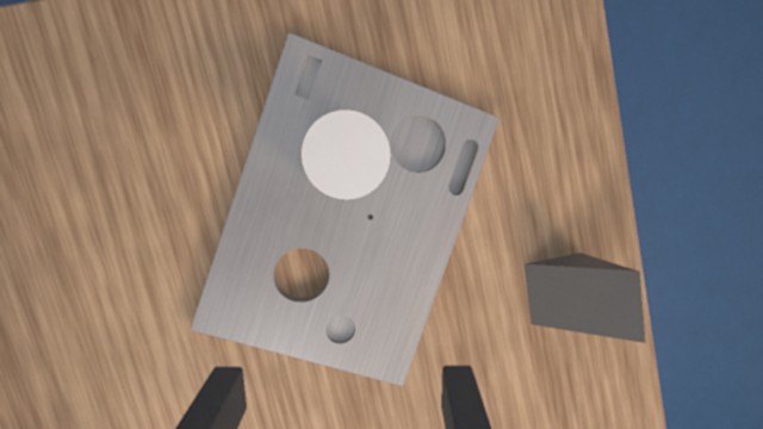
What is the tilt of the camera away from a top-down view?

11 deg.

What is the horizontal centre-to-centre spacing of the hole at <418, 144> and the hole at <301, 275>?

122 millimetres.

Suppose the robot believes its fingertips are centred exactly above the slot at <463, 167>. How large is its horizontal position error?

121 millimetres.

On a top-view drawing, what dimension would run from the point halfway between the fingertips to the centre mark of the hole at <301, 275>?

17 millimetres.

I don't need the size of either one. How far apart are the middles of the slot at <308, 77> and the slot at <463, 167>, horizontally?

123 millimetres.

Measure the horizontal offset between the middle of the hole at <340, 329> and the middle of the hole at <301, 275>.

48 millimetres.

